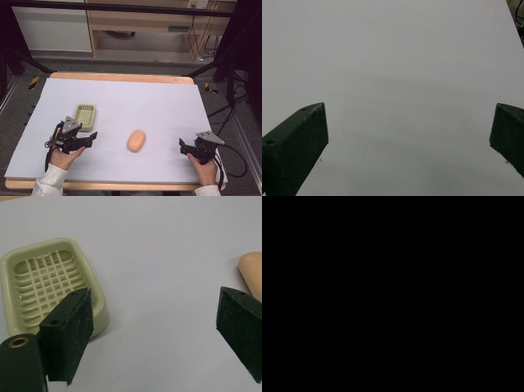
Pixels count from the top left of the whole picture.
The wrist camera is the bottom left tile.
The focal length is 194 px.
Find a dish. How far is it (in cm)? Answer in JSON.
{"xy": [49, 286], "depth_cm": 20.5}
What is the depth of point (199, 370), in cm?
17.4
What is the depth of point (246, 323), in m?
0.075
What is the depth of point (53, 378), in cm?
6.9
